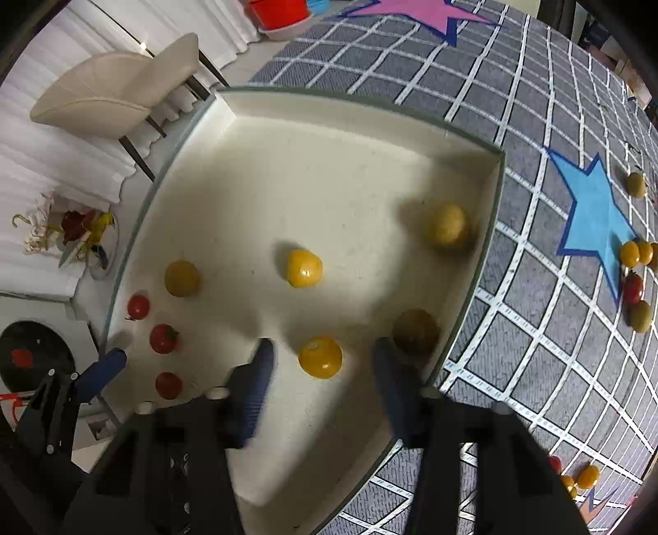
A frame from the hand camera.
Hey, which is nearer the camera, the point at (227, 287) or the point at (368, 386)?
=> point at (368, 386)
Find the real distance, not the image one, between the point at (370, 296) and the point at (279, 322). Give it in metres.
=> 0.053
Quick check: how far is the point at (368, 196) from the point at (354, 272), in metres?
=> 0.046
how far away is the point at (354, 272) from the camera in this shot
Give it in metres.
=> 0.137
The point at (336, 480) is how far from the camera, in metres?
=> 0.123
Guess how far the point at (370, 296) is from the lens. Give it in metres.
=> 0.134
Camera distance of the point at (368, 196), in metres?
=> 0.142
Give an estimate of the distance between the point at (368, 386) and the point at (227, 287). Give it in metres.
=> 0.104
